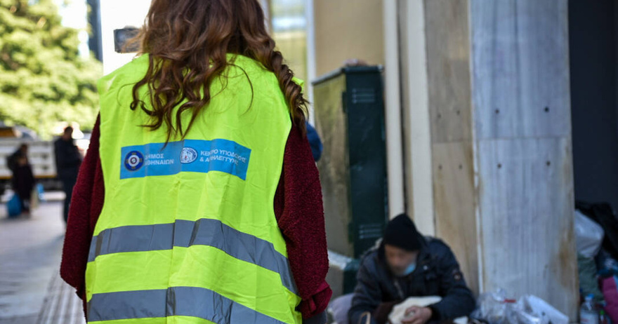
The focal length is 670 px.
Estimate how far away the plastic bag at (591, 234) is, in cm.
521.9
